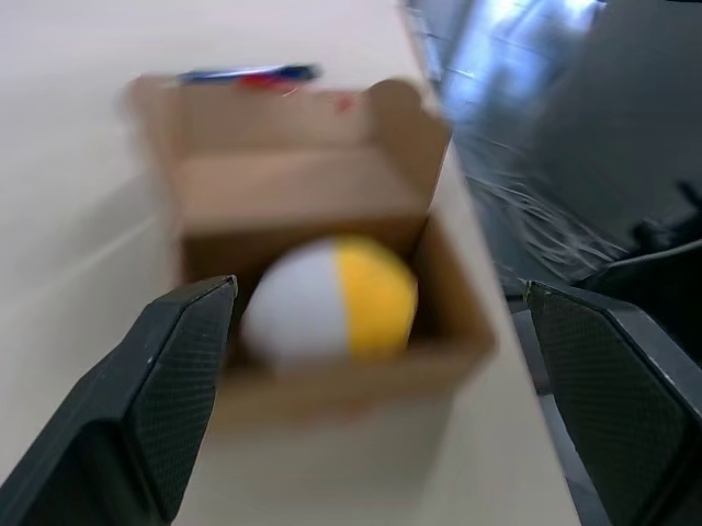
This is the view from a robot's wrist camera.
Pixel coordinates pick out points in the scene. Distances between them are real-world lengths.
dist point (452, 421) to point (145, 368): 19.6 centimeters
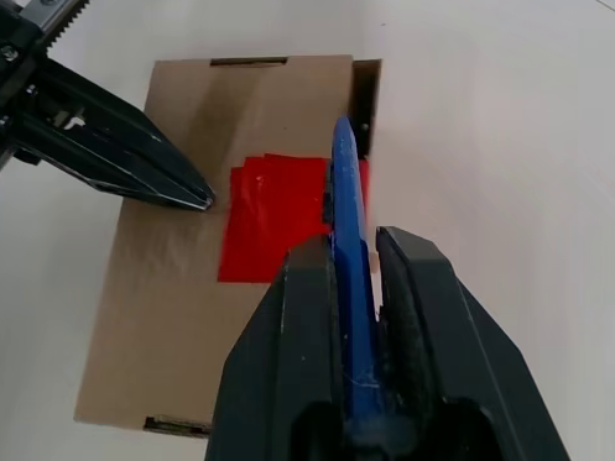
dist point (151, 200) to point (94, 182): 2.0 centimeters
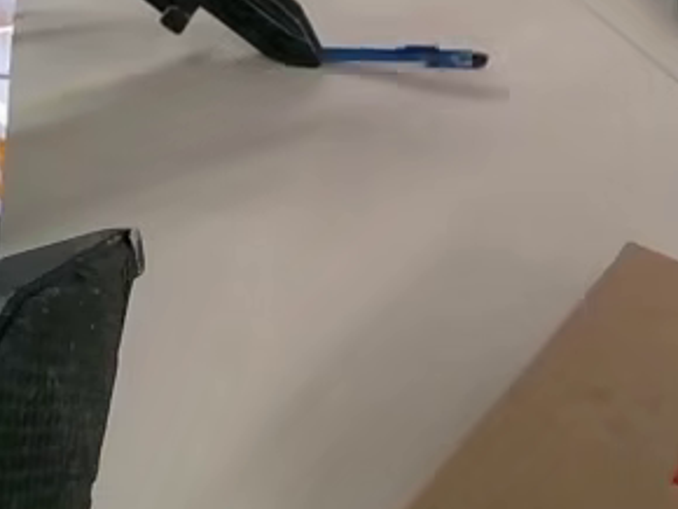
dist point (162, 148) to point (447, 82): 17.2 centimeters
